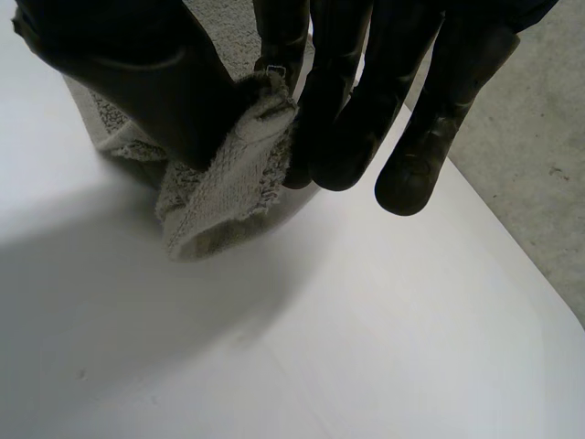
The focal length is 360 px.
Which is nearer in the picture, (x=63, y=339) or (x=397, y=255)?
(x=63, y=339)

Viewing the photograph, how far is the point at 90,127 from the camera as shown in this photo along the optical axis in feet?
0.575

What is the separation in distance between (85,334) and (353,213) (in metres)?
0.201

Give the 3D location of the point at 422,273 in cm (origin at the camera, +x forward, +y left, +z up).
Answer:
(29.6, -11.0, -4.7)

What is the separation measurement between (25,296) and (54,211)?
37mm

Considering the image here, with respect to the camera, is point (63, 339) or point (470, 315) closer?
point (63, 339)

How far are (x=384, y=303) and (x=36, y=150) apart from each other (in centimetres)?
21.1

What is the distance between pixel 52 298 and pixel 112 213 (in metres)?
0.044

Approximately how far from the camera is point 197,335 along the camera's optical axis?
0.490 feet

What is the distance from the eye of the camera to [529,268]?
21.34 inches

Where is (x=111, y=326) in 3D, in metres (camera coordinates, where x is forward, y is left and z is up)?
(0.131, 0.065, -0.040)

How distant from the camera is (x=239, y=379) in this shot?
150mm

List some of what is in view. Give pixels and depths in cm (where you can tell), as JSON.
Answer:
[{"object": "white table", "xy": [320, 347], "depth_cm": 18.6}, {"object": "grey terry towel", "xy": [229, 175]}]

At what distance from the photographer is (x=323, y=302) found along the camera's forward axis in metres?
0.205

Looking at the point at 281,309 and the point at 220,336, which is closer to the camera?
the point at 220,336

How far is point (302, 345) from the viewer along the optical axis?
18.0 centimetres

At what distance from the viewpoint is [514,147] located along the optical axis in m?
0.555

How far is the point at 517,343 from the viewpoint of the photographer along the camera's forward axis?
34.5 centimetres
